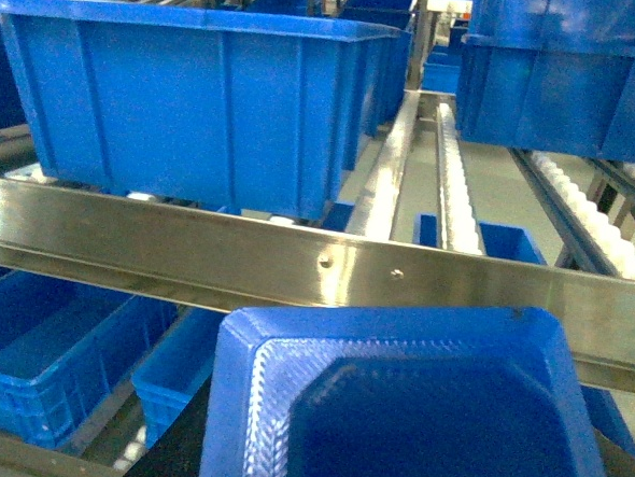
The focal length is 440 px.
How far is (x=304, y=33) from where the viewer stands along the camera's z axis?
0.316 metres

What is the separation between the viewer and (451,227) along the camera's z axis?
1.426ft

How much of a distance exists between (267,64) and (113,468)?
71.4cm

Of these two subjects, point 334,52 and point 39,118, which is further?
point 39,118

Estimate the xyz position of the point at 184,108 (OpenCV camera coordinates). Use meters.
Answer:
(-0.113, -0.111, 0.376)

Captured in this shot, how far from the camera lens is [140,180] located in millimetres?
422

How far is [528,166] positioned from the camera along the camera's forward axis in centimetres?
72.5

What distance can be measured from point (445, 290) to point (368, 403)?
27.7cm

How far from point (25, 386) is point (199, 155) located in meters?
0.538

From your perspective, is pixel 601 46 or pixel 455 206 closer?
pixel 455 206

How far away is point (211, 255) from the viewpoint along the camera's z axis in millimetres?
367

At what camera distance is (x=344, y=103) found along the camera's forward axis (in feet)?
1.189

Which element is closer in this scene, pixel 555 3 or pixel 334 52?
pixel 334 52

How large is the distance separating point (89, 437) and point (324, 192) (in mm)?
677

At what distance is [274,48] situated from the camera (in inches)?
13.12

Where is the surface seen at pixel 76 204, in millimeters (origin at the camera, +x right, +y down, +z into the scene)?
(-208, -30, 380)

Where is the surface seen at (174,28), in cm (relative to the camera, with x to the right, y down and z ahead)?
(-11.1, -16.4, 34.5)

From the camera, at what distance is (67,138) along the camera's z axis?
422 mm

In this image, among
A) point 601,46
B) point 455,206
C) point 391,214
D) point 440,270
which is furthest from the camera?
point 601,46

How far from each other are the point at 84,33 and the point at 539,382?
1.395 ft

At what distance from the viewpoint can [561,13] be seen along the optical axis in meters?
0.645

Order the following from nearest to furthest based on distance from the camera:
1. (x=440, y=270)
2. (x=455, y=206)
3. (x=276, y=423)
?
(x=276, y=423) → (x=440, y=270) → (x=455, y=206)

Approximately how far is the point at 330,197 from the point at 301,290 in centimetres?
9.2
